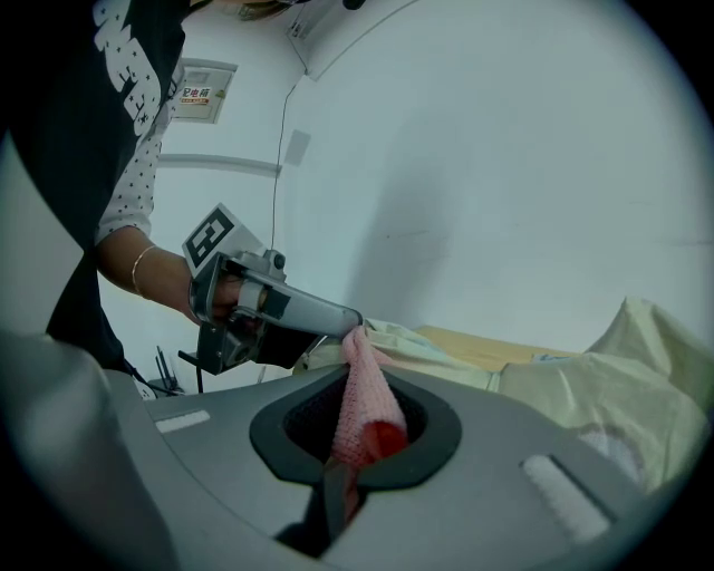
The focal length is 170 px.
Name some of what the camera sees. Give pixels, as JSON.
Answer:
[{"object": "cloth", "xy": [366, 402]}, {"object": "umbrella", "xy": [625, 379]}]

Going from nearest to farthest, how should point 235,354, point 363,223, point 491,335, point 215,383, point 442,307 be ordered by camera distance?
point 235,354, point 491,335, point 442,307, point 363,223, point 215,383

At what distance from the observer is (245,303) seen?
0.128m

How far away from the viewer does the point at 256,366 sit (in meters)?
0.794

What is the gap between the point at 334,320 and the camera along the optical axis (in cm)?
13.2

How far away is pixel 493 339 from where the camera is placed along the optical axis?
31.3 cm

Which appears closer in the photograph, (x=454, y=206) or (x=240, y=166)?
(x=454, y=206)

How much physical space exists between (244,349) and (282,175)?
1009 mm

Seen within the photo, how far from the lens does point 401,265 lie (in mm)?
474

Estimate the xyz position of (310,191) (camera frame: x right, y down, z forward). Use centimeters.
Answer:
(-24.2, -45.4, 77.1)

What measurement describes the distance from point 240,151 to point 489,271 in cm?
114.1

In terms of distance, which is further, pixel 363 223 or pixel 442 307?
pixel 363 223

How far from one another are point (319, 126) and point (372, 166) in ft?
1.703

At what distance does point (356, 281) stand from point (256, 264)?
18.59 inches

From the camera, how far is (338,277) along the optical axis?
0.681 m

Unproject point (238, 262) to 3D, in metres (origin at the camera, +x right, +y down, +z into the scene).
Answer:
(-0.100, -0.016, 0.121)

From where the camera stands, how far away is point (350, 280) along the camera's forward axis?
63.0 cm

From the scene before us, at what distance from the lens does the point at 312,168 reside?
0.745m
